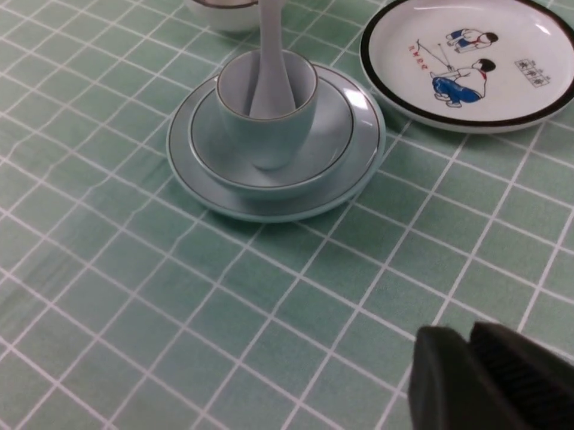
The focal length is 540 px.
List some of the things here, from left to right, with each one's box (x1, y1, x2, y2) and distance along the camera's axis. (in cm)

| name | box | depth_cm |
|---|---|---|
| light green plate | [167, 64, 386, 223] | 43.8 |
| light green cup | [216, 50, 319, 170] | 39.3 |
| white spoon | [250, 0, 295, 119] | 40.4 |

